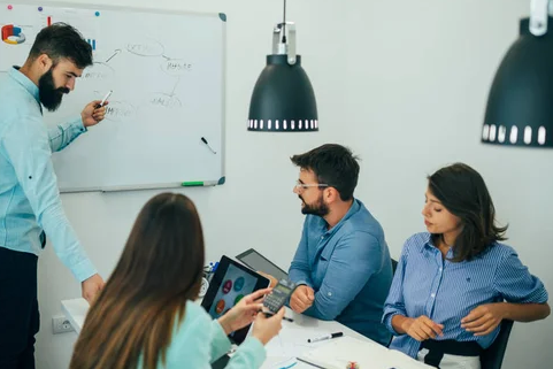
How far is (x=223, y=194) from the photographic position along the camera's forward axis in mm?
3609

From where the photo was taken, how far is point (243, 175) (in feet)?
12.1

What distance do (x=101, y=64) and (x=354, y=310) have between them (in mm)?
1820

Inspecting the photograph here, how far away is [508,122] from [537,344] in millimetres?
2003

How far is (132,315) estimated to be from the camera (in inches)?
49.4

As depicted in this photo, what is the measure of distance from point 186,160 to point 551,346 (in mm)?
2101

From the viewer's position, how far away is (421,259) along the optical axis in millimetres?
2244

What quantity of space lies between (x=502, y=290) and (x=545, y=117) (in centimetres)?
105

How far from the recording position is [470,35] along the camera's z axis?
3.08 m

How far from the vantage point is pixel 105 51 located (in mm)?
3107

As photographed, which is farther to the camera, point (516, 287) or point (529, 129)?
point (516, 287)

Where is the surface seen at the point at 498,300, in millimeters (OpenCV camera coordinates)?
(775, 406, 2115)

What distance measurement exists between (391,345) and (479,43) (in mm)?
1650

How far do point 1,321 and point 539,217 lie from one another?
2424mm

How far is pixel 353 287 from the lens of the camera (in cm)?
233

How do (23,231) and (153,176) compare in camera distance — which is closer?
(23,231)

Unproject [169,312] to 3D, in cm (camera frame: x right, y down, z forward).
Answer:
(-23, 28, 128)

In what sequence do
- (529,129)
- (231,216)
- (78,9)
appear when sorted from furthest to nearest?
(231,216), (78,9), (529,129)

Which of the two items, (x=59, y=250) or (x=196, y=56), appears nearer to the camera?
(x=59, y=250)

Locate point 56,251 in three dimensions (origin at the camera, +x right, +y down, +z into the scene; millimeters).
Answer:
(-868, 264, 2308)

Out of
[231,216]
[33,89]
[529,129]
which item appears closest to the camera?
[529,129]

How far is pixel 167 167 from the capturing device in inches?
133

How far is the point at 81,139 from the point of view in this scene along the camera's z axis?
3115 millimetres
